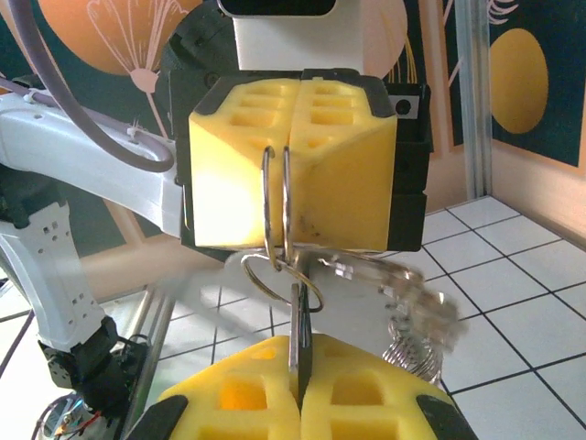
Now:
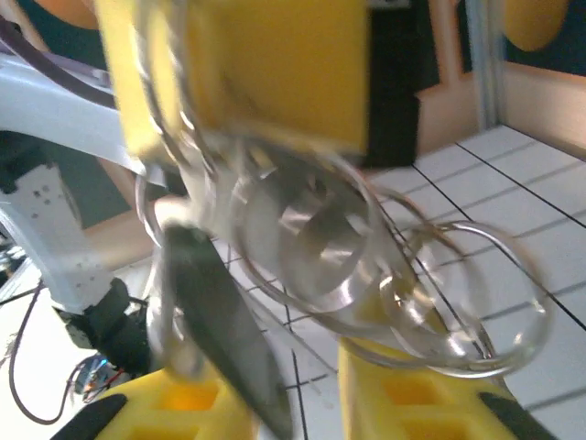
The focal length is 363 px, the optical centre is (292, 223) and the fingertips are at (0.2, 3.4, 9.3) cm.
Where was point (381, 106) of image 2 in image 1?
[394, 206]
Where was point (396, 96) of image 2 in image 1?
[408, 197]
